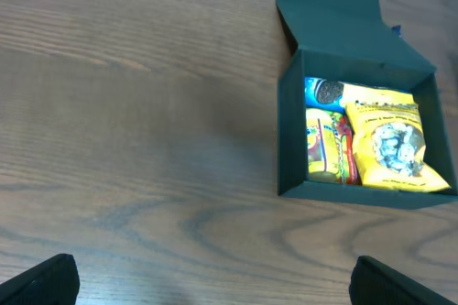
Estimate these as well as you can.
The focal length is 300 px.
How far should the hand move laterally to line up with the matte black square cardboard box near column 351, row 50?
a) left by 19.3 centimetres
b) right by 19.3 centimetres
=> b
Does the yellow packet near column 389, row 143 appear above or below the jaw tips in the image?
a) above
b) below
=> a
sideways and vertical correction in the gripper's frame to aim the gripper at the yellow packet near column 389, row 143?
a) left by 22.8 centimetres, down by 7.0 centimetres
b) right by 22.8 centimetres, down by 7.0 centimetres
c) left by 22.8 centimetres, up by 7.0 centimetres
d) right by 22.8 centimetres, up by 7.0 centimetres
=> b
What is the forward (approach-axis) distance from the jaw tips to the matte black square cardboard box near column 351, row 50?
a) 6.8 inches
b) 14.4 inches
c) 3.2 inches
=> b
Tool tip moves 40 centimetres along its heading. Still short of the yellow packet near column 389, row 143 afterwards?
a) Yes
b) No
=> b
